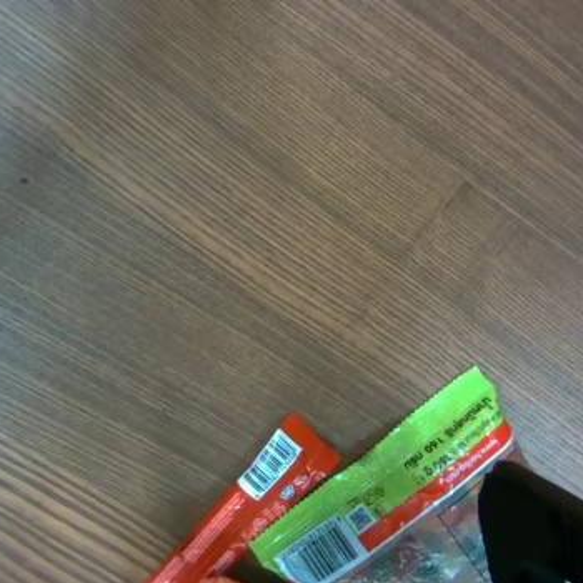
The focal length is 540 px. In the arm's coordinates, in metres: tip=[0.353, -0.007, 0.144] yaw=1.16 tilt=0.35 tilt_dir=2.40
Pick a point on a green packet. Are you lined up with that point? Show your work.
Green packet: at (433, 455)
Where the gripper would land: (174, 331)
Gap right in the image ≈ 0.127 m
Gap up in the image ≈ -0.063 m
Image right, in the arm's axes = (cos(yaw), sin(yaw)) = (cos(1.16), sin(1.16)) = (0.399, 0.917)
Image up, in the arm's axes = (-sin(yaw), cos(yaw)) = (-0.917, 0.399)
Move = gap right × image right + gap up × image up = 0.127 × (0.399, 0.917) + (-0.063) × (-0.917, 0.399) = (0.108, 0.091) m
Goal = tip + move = (0.353, -0.007) + (0.108, 0.091) = (0.461, 0.084) m
Distance to move = √(0.108² + 0.091²) = 0.141 m
Lined up (within 0.02 m)? 0.141 ≥ 0.02, so no
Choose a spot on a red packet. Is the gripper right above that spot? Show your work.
Red packet: at (297, 460)
Where the gripper would land: (174, 331)
Gap right in the image ≈ 0.059 m
Gap up in the image ≈ -0.065 m
Image right, in the arm's axes = (cos(yaw), sin(yaw)) = (cos(1.16), sin(1.16)) = (0.399, 0.917)
Image up, in the arm's axes = (-sin(yaw), cos(yaw)) = (-0.917, 0.399)
Move = gap right × image right + gap up × image up = 0.059 × (0.399, 0.917) + (-0.065) × (-0.917, 0.399) = (0.083, 0.028) m
Goal = tip + move = (0.353, -0.007) + (0.083, 0.028) = (0.436, 0.021) m
Distance to move = √(0.083² + 0.028²) = 0.088 m
Lined up (within 0.02 m)? 0.088 ≥ 0.02, so no
